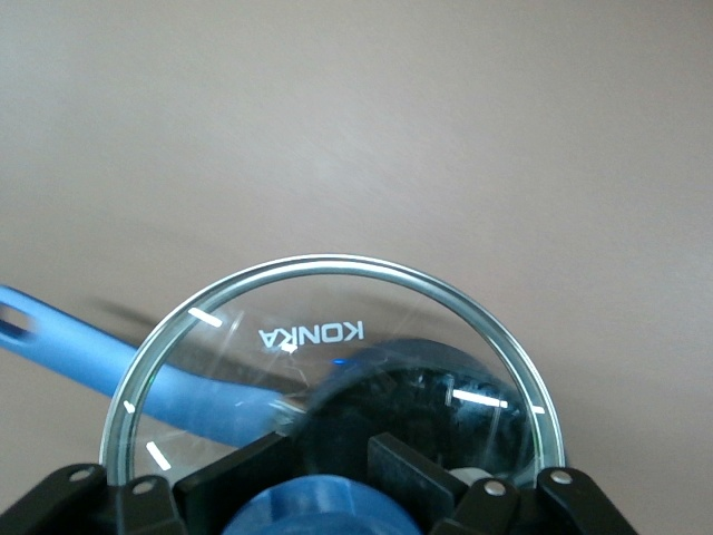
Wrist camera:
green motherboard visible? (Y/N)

N

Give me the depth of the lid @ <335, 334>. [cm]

approximately 16.6 cm

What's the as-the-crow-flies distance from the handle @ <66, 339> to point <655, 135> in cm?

approximately 39.2 cm

